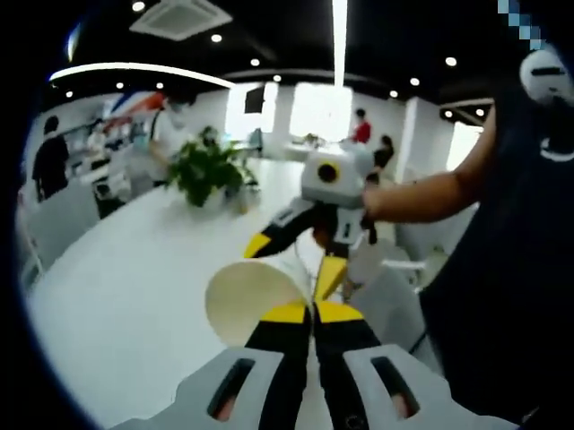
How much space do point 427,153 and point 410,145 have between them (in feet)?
1.671

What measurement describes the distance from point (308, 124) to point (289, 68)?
1720 millimetres

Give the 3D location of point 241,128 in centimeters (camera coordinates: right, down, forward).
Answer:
(-198.7, -280.3, 510.7)

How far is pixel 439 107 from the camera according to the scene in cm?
335.7

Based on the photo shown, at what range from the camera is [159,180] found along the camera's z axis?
1159 millimetres

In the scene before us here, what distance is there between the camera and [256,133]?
2054mm

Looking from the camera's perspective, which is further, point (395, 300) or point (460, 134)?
point (460, 134)

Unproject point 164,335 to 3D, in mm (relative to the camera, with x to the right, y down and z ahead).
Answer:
(-308, 249, 269)

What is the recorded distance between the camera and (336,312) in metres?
0.093

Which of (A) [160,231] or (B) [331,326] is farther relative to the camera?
(A) [160,231]

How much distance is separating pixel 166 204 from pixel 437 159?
5342mm

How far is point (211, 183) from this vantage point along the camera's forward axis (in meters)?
0.673

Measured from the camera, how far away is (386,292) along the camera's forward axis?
359mm

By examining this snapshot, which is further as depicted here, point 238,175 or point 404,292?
point 238,175

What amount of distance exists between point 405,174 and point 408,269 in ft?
13.733

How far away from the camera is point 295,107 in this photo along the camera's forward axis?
4.718m

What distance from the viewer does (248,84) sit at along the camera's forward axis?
4.454m

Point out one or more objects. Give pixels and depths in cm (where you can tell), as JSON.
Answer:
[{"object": "cup", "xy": [248, 300], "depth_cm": 9.6}, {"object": "leafy green plant", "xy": [208, 169], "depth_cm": 63.1}, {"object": "white counter", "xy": [126, 296]}]
